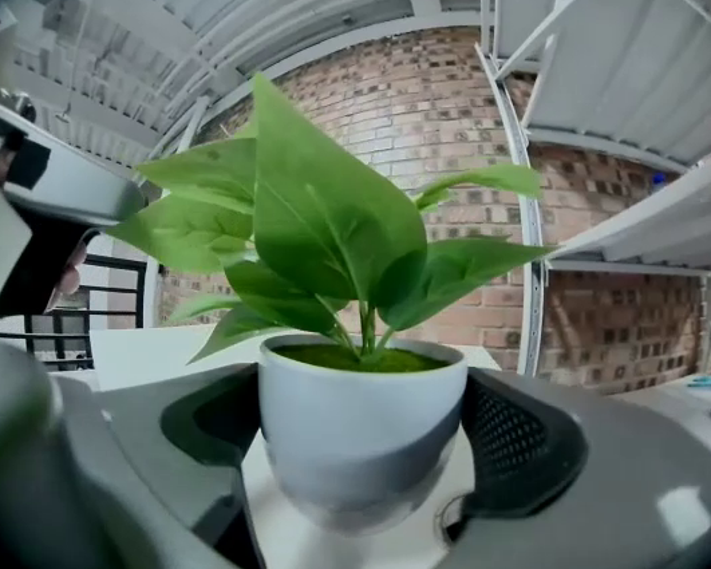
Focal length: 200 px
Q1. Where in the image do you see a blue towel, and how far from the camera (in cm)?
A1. This photo doesn't show any blue towel.

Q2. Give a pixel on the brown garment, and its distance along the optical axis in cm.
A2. There isn't a brown garment in this view.

Q3. Give the pixel coordinates of a potted plant.
A3. (359, 417)

